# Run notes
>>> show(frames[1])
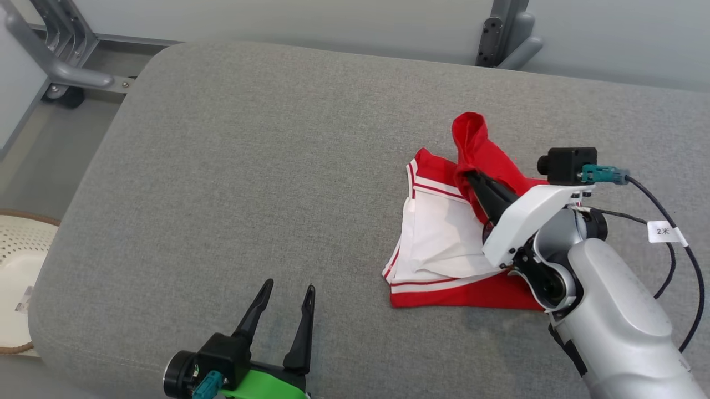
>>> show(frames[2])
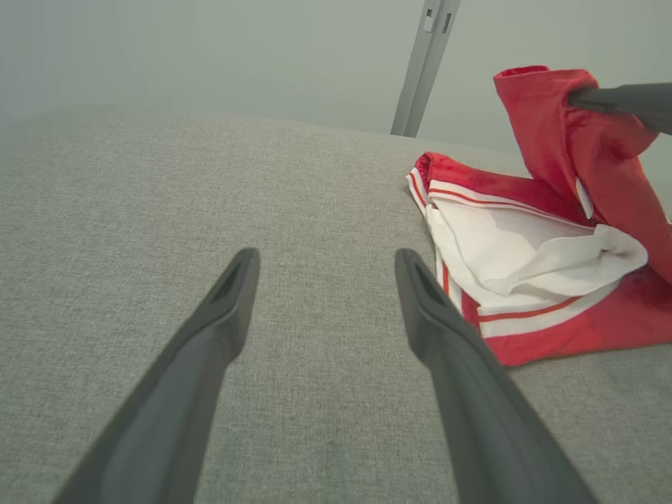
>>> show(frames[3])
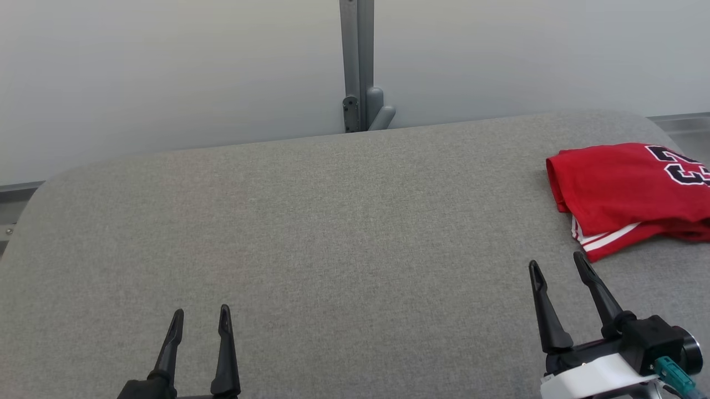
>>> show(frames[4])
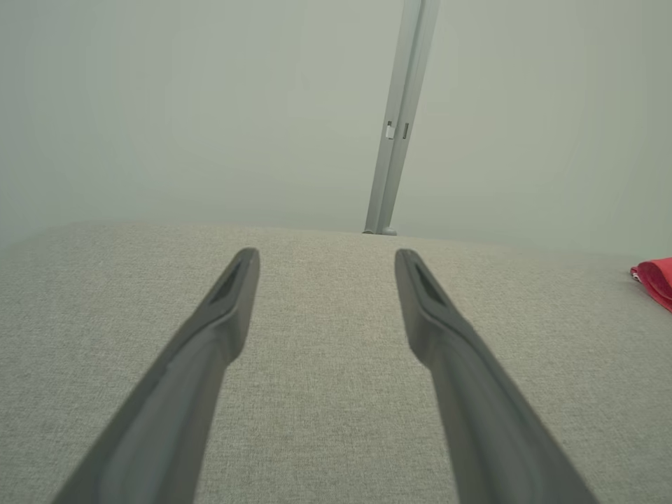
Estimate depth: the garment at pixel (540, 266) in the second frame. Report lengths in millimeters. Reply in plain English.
The distance between the camera and the garment at pixel (540, 266) in the second frame comes out to 235 mm.
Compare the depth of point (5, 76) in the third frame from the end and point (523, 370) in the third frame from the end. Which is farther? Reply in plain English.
As for point (5, 76) in the third frame from the end and point (523, 370) in the third frame from the end, the farther away is point (5, 76) in the third frame from the end.
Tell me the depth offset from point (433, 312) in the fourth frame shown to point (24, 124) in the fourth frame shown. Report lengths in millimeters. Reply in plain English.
The range offset of point (24, 124) in the fourth frame shown beyond point (433, 312) in the fourth frame shown is 578 mm.
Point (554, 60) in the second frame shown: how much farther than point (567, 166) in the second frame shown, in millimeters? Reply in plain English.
Compared with point (567, 166) in the second frame shown, point (554, 60) in the second frame shown is farther from the lens by 483 mm.
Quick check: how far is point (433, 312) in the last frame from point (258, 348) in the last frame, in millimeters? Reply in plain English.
From point (433, 312) in the last frame to point (258, 348) in the last frame it is 232 mm.
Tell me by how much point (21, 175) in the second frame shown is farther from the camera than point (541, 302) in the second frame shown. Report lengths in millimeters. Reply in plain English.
Along the optical axis, point (21, 175) in the second frame shown is offset behind point (541, 302) in the second frame shown by 48 mm.
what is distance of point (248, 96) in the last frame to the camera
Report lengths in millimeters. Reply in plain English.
From where the picture was taken, point (248, 96) in the last frame is about 701 mm away.
